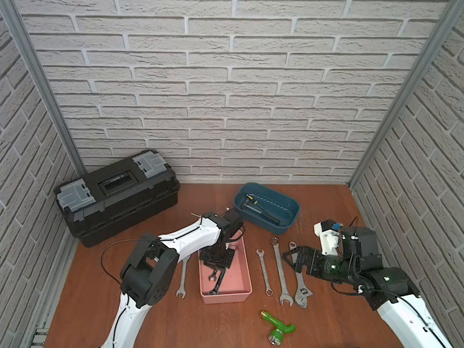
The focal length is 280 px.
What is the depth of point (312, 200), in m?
1.261
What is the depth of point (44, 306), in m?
0.933
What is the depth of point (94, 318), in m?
0.866
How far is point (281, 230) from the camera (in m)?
1.072
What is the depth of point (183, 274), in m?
0.955
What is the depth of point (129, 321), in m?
0.594
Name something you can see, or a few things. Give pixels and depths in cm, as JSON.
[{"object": "small silver 14 wrench", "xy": [268, 291], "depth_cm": 91.3}, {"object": "silver 22 combination wrench", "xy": [285, 297], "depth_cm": 90.4}, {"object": "black grey toolbox", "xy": [97, 205], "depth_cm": 92.1}, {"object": "green toy drill", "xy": [276, 336], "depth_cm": 79.9}, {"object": "black yellow screwdriver", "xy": [249, 195], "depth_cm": 116.1}, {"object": "teal plastic bin", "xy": [263, 207], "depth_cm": 113.7}]
